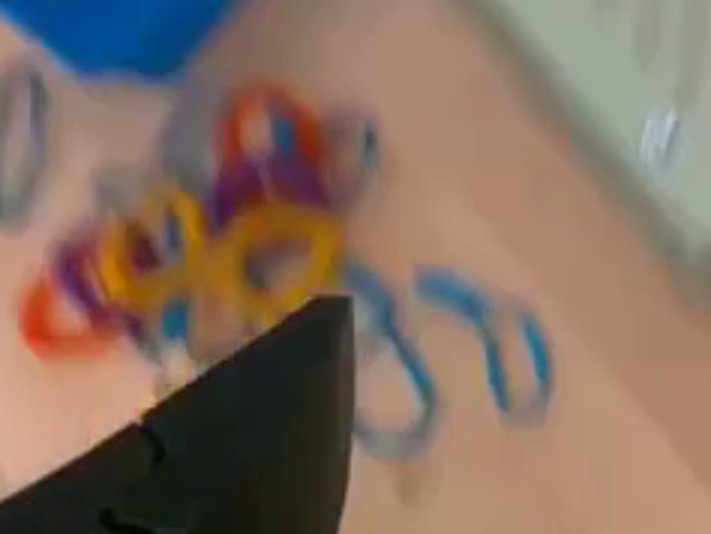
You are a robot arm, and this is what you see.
how far away is the spot at pixel 259,205 from the camera in this shot Its depth is about 0.416 metres.
What's the z-distance of the spot at pixel 265,244 from the camera? Approximately 0.418 metres.
How far into the scene is the spot at pixel 25,430, counting from the camera? About 0.459 metres from the camera.
Tell me if the spot at pixel 265,262 is beyond 0.2 metres from the camera. yes
I'd like the distance from the camera to the spot at pixel 250,508. I'd say 0.075 metres.
Say the depth of the spot at pixel 595,451. Its depth is about 0.369 metres.
In this photo, does the spot at pixel 238,334 lie less than 0.19 metres from the point the shot was taken from? no
Please give distance of the spot at pixel 595,451 from the spot at pixel 265,244. approx 0.158 metres
